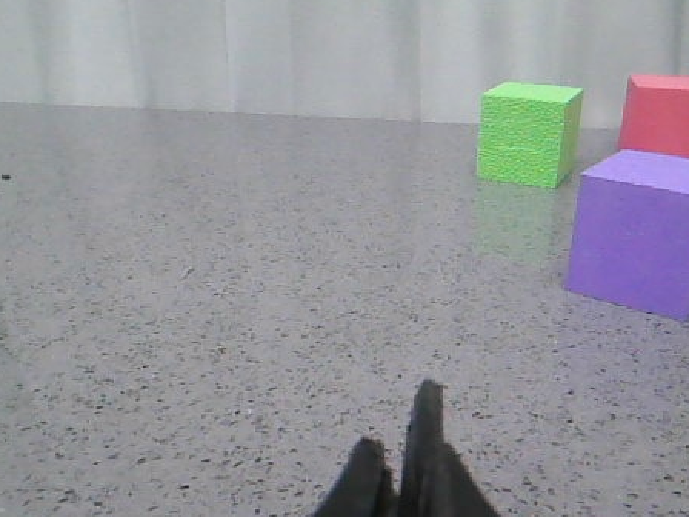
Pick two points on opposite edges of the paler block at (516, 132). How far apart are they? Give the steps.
Physical size ≈ 7.1 cm
Opposite edges: (480, 129), (577, 138)
Apparent size = √((577 − 480)² + (138 − 129)²) = 97 px
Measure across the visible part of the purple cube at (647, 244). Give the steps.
Physical size ≈ 7.9 cm
Opposite edges: (635, 309), (665, 156)
Apparent size = √((665 − 635)² + (309 − 156)²) = 156 px
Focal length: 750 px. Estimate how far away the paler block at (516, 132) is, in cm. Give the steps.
Distance from the camera = focal length × physical size ÷ apparent size = 750 × 7.1 ÷ 97 = 54.9 cm
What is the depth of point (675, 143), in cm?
58.8
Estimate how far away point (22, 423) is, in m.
0.261
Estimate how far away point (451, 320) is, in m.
0.343
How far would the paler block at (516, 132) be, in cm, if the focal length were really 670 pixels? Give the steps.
Distance from the camera = focal length × physical size ÷ apparent size = 670 × 7.1 ÷ 97 = 49.0 cm
